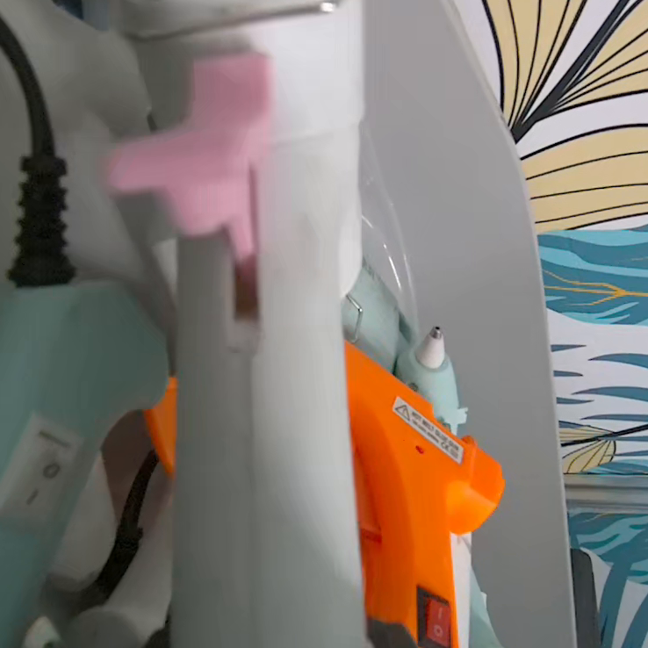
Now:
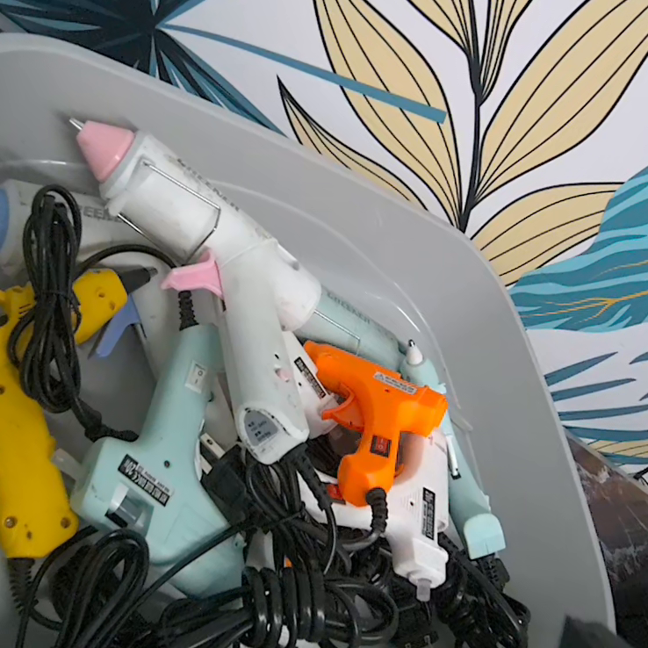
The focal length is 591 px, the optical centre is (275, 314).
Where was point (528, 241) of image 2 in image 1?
[583, 192]
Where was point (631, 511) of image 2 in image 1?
hidden
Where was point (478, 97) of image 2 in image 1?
out of view
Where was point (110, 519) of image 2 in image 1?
out of view
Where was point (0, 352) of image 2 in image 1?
out of view
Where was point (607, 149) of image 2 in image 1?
out of view
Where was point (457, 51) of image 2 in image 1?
out of view
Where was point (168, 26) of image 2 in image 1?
out of view
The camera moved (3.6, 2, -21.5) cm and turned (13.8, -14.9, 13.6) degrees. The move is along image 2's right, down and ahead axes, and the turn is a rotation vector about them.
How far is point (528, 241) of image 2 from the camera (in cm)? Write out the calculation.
In image 1: (583, 192)
Lens distortion: small, but non-square pixels can throw off triangulation
Depth ≈ 53.1 cm
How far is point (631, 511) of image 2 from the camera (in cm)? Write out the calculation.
In image 1: hidden, so can't triangulate
Depth ≈ 70.3 cm
